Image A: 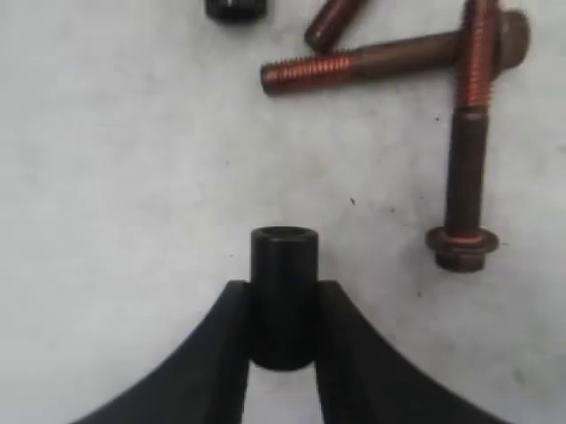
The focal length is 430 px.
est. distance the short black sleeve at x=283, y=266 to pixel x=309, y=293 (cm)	1
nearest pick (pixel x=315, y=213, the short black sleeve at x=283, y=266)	short black sleeve at x=283, y=266
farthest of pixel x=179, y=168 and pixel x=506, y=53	pixel x=179, y=168
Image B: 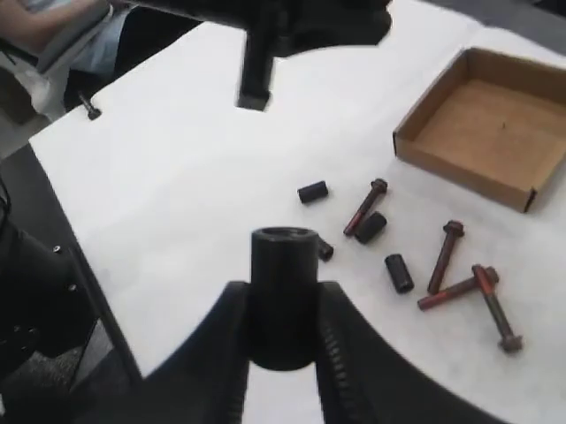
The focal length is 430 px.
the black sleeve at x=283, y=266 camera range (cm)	11
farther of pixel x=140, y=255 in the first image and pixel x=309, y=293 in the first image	pixel x=140, y=255 in the first image
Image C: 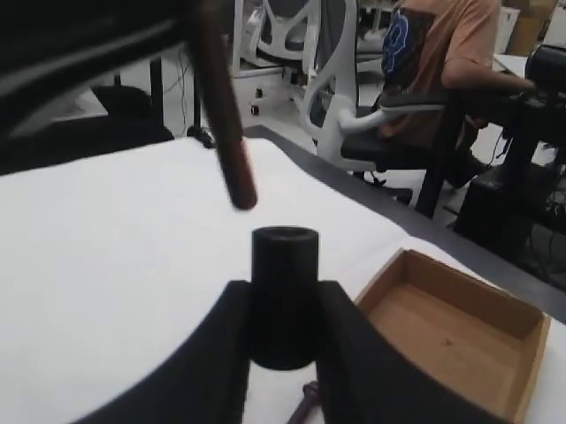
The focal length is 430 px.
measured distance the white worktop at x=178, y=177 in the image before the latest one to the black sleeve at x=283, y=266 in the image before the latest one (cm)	50
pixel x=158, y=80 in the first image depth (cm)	14
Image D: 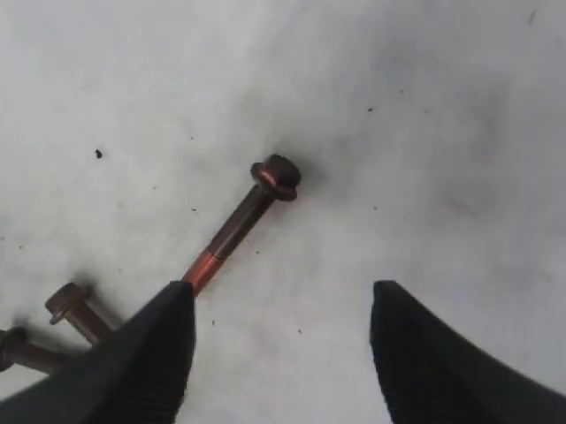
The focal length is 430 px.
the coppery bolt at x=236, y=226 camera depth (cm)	17
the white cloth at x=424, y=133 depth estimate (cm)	16
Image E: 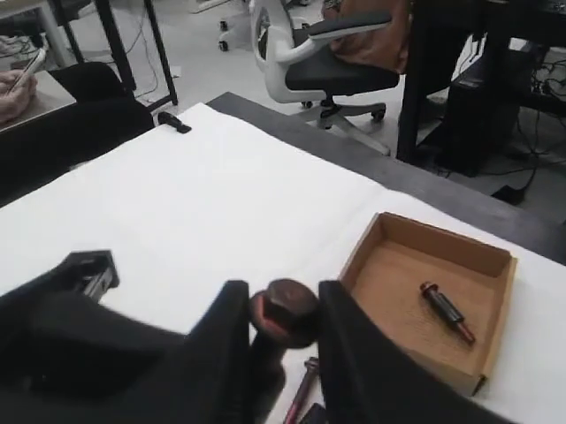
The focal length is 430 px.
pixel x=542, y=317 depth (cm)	45
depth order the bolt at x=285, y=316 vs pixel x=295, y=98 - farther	pixel x=295, y=98
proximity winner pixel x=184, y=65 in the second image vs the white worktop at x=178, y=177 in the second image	white worktop at x=178, y=177 in the second image
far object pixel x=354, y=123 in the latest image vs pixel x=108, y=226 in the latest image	pixel x=354, y=123 in the latest image
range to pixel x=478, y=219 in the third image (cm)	159
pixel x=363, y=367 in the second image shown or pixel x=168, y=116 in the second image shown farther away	pixel x=168, y=116 in the second image shown
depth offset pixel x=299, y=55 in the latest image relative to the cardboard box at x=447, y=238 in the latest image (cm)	90
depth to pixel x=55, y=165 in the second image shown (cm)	67
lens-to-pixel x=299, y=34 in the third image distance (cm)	266
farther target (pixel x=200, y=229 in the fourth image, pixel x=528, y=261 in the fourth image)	pixel x=200, y=229 in the fourth image
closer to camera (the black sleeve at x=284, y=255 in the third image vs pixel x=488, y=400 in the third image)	black sleeve at x=284, y=255 in the third image
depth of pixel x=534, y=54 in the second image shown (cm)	55
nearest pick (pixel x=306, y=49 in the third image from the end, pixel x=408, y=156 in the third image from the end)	pixel x=408, y=156 in the third image from the end
